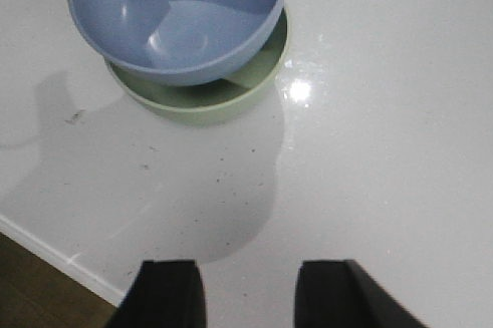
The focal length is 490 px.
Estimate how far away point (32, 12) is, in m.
0.442
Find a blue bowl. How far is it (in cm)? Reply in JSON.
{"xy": [179, 10], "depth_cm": 38.6}
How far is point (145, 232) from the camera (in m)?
0.353
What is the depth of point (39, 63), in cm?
41.9
